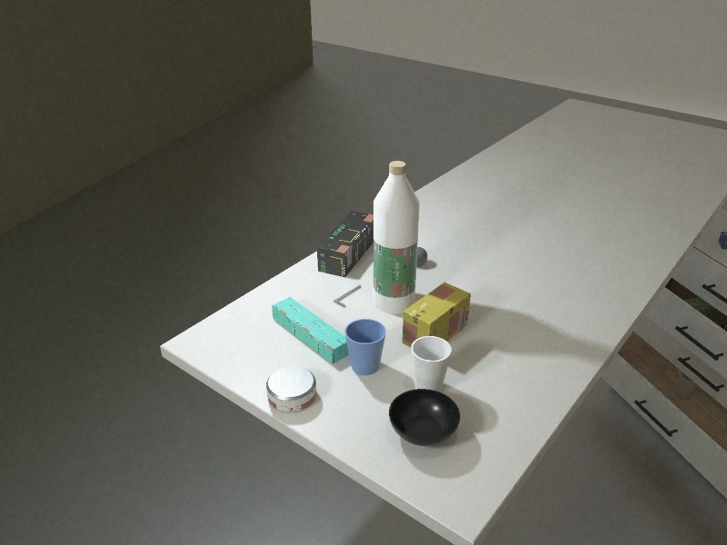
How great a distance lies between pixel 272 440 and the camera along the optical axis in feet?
7.071

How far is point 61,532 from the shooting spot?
186.6cm

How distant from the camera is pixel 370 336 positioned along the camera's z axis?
119.6 centimetres

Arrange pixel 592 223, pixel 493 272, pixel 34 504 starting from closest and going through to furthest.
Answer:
1. pixel 493 272
2. pixel 592 223
3. pixel 34 504

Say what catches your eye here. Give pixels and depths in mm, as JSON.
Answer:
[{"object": "box", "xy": [311, 330], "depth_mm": 1235}, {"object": "bowl", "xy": [423, 417], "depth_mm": 1083}, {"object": "cup", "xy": [365, 353], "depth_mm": 1140}]

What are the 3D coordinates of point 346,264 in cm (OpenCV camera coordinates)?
(-3.7, -1.7, 144.1)

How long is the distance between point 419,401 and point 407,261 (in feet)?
0.985

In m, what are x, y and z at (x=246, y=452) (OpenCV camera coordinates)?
(-0.379, 0.586, 2.113)

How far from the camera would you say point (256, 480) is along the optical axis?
2.021 meters

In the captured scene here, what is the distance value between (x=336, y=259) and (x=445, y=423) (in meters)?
0.499

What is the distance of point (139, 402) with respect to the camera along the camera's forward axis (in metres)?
2.308

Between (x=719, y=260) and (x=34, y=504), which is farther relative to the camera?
(x=34, y=504)

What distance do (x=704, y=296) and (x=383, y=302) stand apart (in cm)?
109.5

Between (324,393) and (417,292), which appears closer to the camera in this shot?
(324,393)

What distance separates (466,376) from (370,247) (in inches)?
19.28

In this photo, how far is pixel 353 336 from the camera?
3.898 feet

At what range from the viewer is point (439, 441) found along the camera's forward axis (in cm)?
100.4

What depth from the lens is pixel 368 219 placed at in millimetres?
1545
